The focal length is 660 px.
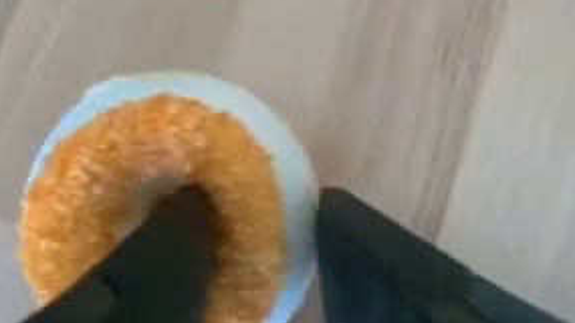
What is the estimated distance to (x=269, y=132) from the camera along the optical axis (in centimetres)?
10.0

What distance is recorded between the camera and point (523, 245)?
0.12 meters

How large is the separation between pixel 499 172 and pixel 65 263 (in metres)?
0.07

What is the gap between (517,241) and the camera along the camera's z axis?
118 millimetres

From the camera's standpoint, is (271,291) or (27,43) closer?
(271,291)

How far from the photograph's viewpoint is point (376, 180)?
0.12 m

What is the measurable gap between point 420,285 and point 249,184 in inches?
1.27

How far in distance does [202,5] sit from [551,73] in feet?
0.21

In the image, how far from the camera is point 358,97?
120 mm

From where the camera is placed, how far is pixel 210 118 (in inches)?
3.82

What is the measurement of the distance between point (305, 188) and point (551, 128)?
4.7cm

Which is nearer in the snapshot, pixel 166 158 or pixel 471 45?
pixel 166 158

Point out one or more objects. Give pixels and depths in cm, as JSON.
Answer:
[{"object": "orange-topped donut", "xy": [89, 186], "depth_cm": 9.7}]

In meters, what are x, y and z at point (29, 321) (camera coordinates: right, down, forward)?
(-0.025, 0.015, 0.061)

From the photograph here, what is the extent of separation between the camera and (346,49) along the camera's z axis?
0.12m

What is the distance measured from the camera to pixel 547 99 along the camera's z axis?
0.393 ft

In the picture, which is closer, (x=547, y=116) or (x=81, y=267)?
(x=81, y=267)

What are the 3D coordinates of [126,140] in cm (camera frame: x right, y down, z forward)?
(-2.5, -0.3, 9.7)
